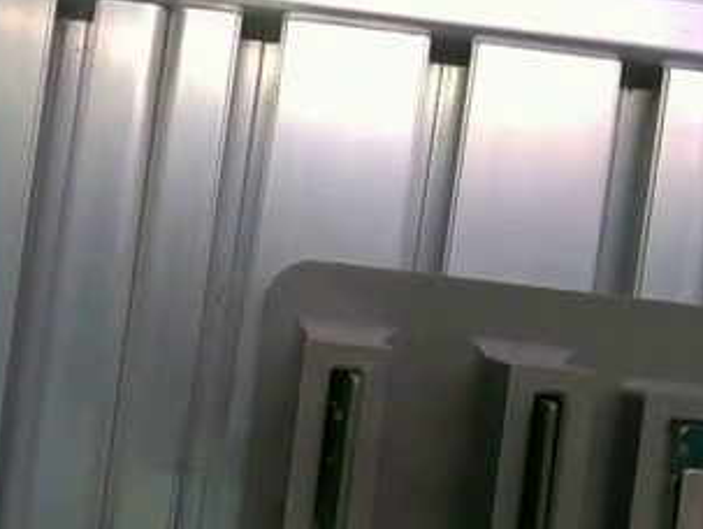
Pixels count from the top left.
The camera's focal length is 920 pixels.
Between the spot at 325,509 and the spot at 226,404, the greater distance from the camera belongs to the spot at 226,404.
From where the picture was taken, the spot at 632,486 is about 18 centimeters away.
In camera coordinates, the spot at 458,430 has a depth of 18 centimeters.
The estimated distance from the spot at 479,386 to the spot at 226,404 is 5 centimeters.
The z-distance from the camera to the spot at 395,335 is 18 centimeters.
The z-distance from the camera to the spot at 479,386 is 18 centimeters.
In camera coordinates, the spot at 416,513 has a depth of 18 centimeters.
